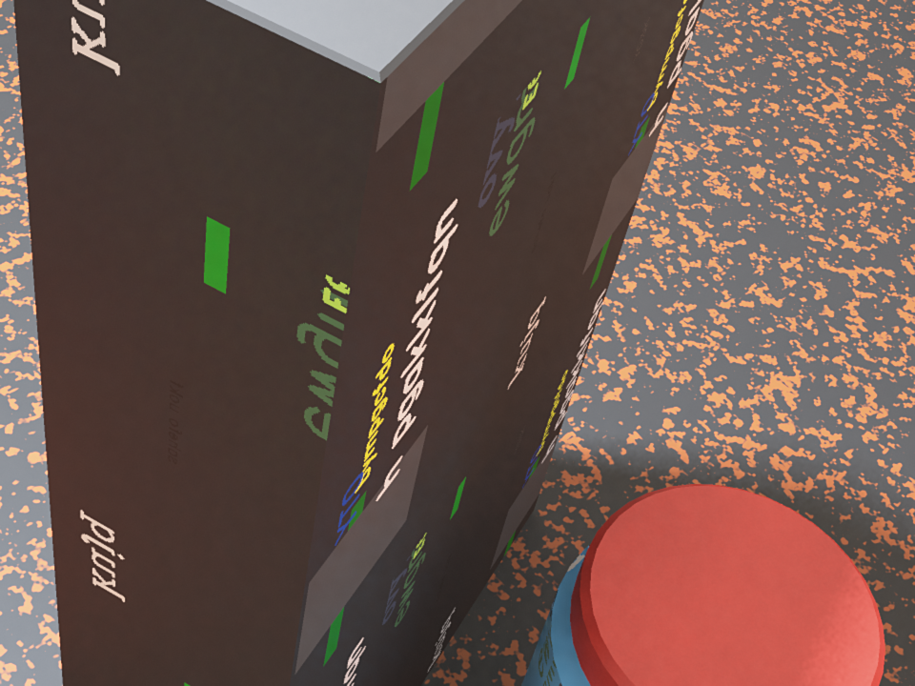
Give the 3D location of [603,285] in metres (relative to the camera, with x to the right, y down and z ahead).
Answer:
(0.041, -0.016, 0.422)

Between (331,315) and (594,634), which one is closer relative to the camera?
(331,315)

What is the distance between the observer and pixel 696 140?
66.0 centimetres

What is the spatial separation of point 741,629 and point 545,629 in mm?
51

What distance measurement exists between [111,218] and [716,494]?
19.6 centimetres

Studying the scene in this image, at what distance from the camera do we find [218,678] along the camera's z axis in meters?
0.308

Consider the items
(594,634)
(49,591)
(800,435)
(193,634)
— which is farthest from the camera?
(800,435)

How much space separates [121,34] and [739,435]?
0.385 meters

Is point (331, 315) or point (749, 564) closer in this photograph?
point (331, 315)

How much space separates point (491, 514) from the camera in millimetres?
430

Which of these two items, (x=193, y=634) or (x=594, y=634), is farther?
(x=594, y=634)

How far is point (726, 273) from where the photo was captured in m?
0.606

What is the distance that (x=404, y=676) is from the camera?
1.387 ft

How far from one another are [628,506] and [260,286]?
17.1 cm

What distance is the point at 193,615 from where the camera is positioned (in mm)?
296

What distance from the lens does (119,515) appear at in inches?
11.23

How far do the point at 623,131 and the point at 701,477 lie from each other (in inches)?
8.63

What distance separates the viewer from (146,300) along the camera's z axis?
0.237m

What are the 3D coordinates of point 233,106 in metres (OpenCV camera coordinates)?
(-0.030, -0.031, 0.200)

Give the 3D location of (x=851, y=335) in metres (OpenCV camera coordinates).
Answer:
(0.155, -0.003, 0.594)

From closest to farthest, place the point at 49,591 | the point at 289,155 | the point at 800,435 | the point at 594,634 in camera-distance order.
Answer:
the point at 289,155
the point at 594,634
the point at 49,591
the point at 800,435

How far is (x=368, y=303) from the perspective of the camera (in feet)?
0.733

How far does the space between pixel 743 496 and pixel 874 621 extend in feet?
0.142
